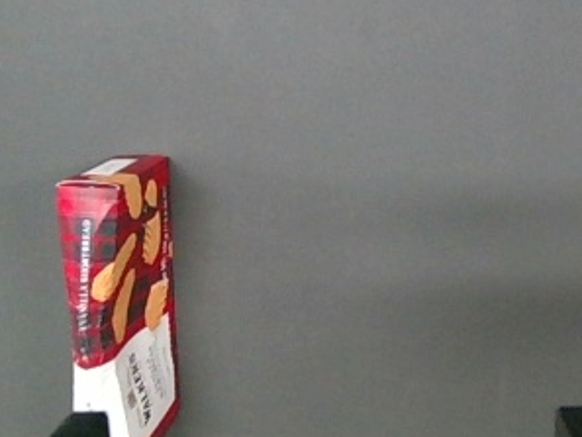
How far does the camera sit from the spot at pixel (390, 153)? I'd estimate 21.2 in.
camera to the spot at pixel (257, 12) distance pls The camera is 20.8 in from the spot at pixel (257, 12).
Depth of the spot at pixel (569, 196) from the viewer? It's roughly 20.9 in from the lens.
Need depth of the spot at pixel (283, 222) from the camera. Estimated at 22.0 in.
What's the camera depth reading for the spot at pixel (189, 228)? About 22.4 in from the camera.
